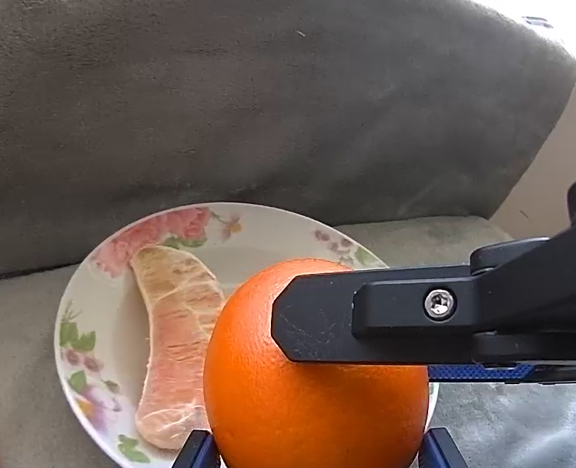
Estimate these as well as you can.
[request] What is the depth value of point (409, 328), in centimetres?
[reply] 7.2 cm
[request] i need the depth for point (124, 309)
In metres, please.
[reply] 0.198 m
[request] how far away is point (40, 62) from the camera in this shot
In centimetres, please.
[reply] 15.9 cm
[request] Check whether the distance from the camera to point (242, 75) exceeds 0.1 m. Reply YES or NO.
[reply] YES
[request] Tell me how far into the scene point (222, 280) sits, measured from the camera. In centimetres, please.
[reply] 24.0 cm
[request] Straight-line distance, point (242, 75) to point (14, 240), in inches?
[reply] 6.0 in
